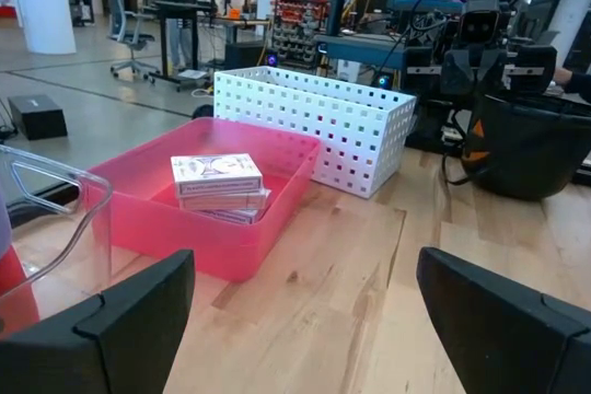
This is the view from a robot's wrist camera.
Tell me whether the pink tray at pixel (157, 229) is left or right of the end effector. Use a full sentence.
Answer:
Relative to the end effector, the pink tray at pixel (157, 229) falls on the left.
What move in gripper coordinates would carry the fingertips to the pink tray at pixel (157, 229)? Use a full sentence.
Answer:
It's 4.6 inches to the left, 3.0 inches down and 7.4 inches forward in the gripper's frame.
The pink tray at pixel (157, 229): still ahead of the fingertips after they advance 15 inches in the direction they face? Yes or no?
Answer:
No.
